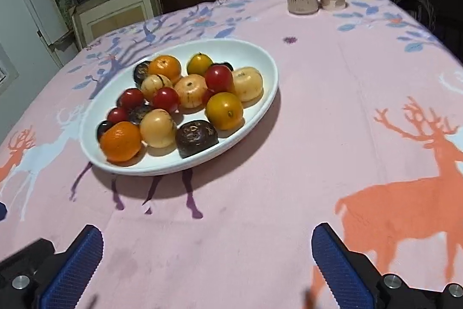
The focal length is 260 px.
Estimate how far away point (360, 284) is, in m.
0.066
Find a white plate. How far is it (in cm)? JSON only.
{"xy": [240, 53], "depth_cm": 34.8}
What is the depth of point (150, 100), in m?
0.321
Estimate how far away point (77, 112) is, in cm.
41.9
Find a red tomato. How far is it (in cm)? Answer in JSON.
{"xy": [219, 77], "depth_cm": 28.1}
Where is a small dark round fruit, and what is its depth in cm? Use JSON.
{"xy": [196, 136], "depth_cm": 24.6}
